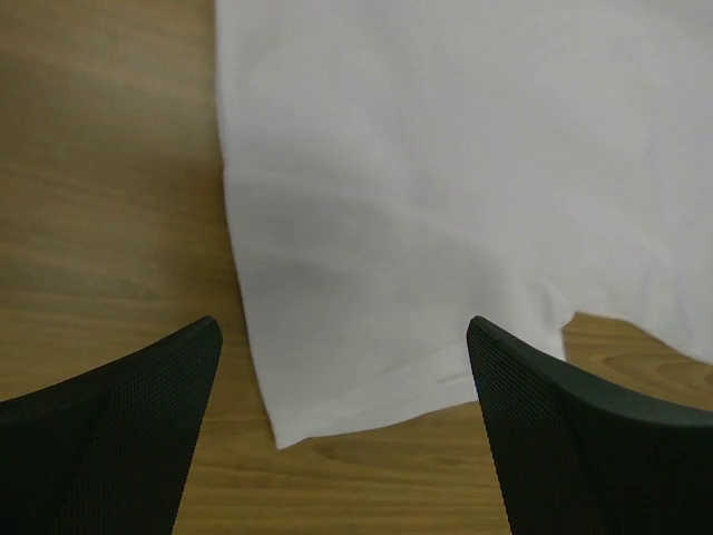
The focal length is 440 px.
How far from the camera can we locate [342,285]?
20.4 cm

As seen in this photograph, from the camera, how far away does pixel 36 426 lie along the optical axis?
66 millimetres

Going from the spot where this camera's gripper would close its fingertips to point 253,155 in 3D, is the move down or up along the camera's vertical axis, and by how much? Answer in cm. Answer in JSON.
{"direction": "up", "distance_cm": 6.7}

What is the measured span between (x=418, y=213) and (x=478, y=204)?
3.1cm

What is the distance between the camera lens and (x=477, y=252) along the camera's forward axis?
21.7 centimetres

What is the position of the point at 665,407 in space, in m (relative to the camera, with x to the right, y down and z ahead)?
(0.053, 0.023, 0.074)

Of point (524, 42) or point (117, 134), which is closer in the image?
point (117, 134)

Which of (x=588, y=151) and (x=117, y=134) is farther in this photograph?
(x=588, y=151)

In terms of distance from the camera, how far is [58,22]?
0.495 feet

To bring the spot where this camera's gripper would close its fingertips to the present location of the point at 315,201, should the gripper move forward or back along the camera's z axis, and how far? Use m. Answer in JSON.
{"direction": "forward", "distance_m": 0.041}

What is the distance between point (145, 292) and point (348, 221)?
0.301 ft

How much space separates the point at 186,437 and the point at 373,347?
11.1 centimetres

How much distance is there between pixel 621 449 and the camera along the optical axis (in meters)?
0.062

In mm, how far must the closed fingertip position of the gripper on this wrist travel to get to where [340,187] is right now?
70

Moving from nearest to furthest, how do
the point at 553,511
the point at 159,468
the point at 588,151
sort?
1. the point at 553,511
2. the point at 159,468
3. the point at 588,151

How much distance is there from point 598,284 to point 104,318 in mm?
249

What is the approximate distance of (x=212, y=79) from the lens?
16.8cm

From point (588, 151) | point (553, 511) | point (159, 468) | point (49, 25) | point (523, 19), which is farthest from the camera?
point (588, 151)

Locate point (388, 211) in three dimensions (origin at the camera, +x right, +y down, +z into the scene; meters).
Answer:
(0.013, -0.028, 0.200)

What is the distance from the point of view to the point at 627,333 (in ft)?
0.845

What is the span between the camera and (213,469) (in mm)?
212

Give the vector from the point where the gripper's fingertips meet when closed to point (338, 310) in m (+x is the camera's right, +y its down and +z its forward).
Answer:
(-0.004, -0.001, 0.057)

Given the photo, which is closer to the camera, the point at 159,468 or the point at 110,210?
the point at 159,468

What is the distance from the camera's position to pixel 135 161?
0.552 ft

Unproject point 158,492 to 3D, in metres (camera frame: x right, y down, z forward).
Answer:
(-0.049, 0.053, 0.105)

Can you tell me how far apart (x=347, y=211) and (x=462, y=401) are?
0.407ft

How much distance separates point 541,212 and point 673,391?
16.8cm
